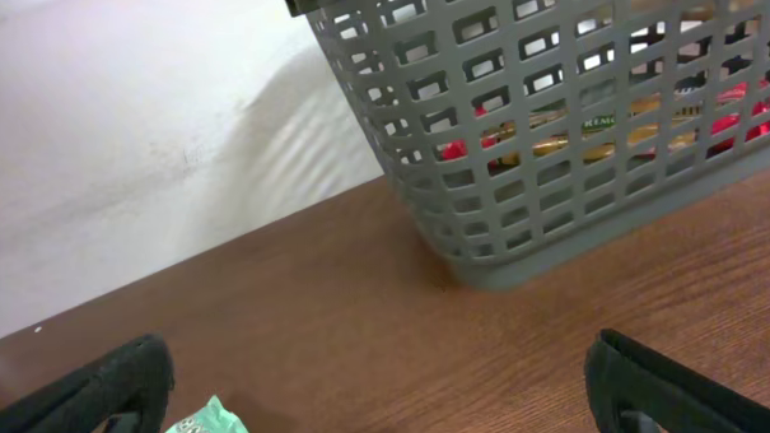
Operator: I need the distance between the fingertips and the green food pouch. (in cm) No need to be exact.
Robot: Around 28 centimetres.
